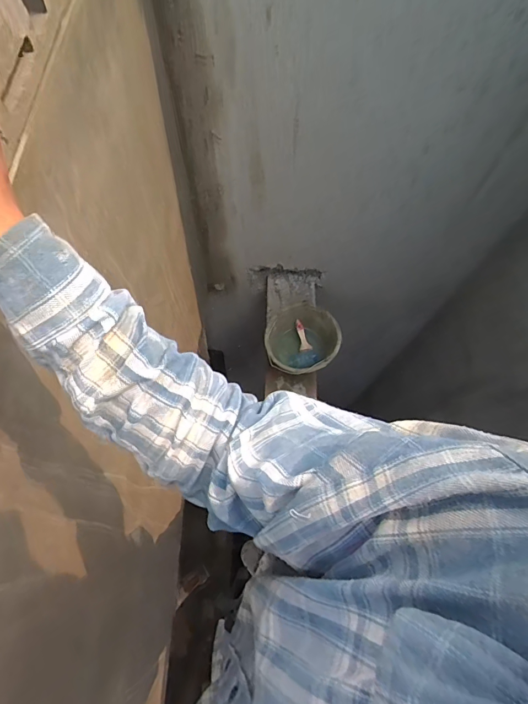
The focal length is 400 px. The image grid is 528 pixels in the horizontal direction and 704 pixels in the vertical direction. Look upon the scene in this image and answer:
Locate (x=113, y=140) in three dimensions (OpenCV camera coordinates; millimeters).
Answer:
(-237, -333, 630)

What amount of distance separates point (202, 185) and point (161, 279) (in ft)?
1.451

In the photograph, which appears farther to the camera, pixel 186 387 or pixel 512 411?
pixel 512 411

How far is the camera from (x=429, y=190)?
1193 millimetres

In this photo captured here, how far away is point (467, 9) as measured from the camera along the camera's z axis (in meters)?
0.784

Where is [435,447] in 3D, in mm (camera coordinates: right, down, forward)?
(88, 49, 204)

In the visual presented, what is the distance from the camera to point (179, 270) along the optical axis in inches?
45.01

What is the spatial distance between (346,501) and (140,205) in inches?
29.12

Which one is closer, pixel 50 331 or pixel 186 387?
pixel 50 331

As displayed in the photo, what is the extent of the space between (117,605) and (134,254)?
0.631m

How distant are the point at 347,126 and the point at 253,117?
0.817 feet

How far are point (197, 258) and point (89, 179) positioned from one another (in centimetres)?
105.7

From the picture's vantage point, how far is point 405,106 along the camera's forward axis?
0.963 m

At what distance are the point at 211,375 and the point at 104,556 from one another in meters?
0.511

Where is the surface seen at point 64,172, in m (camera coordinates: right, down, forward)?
(-0.240, -0.217, 0.482)

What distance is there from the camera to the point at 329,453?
0.262 meters

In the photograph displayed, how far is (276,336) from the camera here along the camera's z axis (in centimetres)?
150.9

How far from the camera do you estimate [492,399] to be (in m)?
1.415

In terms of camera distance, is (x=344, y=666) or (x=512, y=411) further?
(x=512, y=411)

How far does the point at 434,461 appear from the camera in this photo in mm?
196

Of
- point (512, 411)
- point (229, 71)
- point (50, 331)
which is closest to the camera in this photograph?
point (50, 331)

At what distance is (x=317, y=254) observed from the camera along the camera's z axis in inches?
62.51

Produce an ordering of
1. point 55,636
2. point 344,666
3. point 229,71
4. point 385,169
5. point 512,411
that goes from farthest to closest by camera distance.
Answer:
1. point 512,411
2. point 385,169
3. point 229,71
4. point 55,636
5. point 344,666
